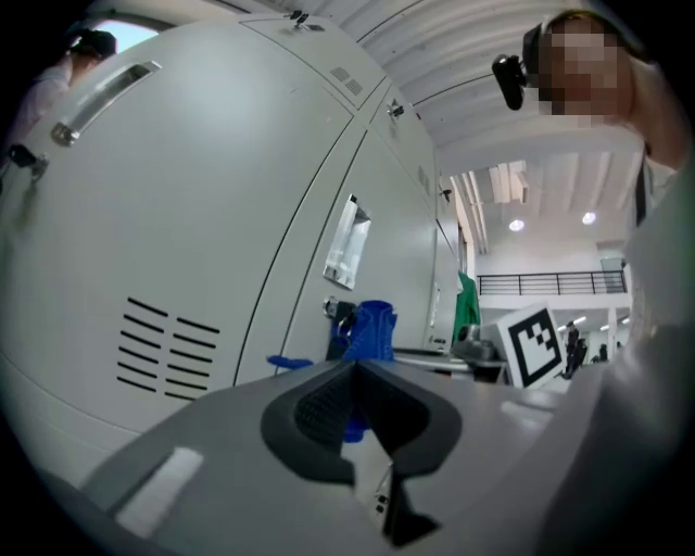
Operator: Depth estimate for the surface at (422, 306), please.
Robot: 31.5 cm
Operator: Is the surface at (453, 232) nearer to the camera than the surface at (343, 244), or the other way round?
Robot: the surface at (343, 244)
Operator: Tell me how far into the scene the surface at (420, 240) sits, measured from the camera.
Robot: 31.8 cm
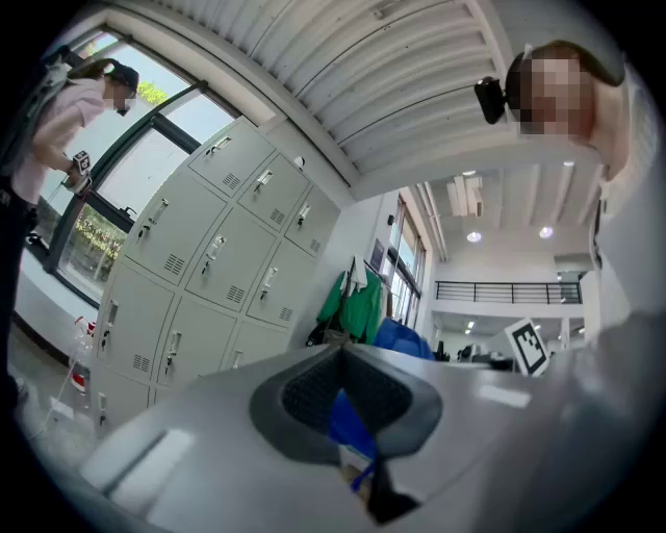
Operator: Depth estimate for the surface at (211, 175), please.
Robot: 54.1 cm
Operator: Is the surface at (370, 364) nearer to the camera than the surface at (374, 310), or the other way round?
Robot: the surface at (370, 364)
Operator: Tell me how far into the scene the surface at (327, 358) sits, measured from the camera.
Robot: 9.1 cm
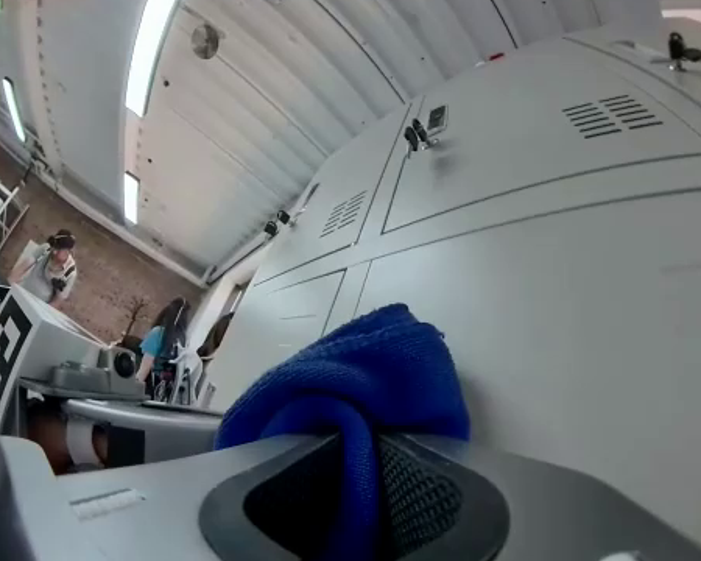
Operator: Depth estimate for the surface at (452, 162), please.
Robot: 20.1 cm
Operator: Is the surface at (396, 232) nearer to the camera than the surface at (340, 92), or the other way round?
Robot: the surface at (396, 232)
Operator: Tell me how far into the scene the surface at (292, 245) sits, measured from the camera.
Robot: 37.8 cm
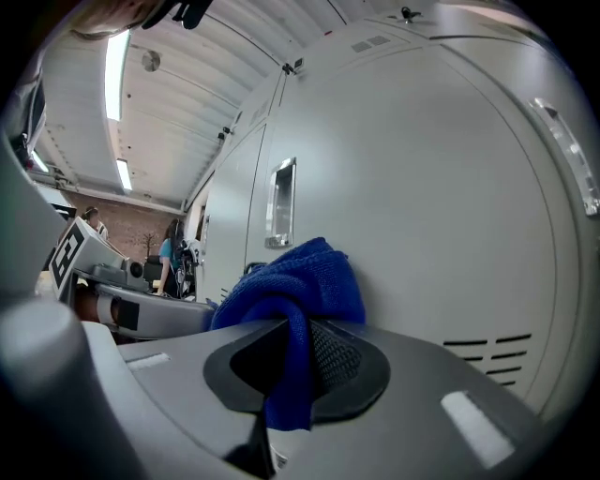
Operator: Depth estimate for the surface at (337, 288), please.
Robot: 9.6 cm
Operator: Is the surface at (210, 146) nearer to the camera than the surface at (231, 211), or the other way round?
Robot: the surface at (231, 211)
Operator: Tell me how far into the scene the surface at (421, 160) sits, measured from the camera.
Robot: 7.1 cm
